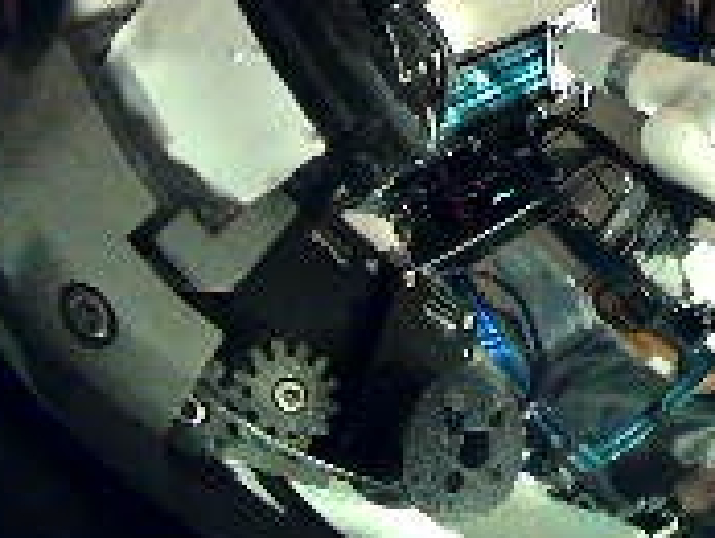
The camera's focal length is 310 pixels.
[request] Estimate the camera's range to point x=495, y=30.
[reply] 25 centimeters
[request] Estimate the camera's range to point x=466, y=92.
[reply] 41 centimeters
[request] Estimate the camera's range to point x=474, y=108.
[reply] 44 centimeters
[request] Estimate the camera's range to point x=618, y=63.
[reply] 27 centimeters
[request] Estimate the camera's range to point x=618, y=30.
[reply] 96 centimeters
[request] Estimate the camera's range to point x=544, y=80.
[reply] 42 centimeters
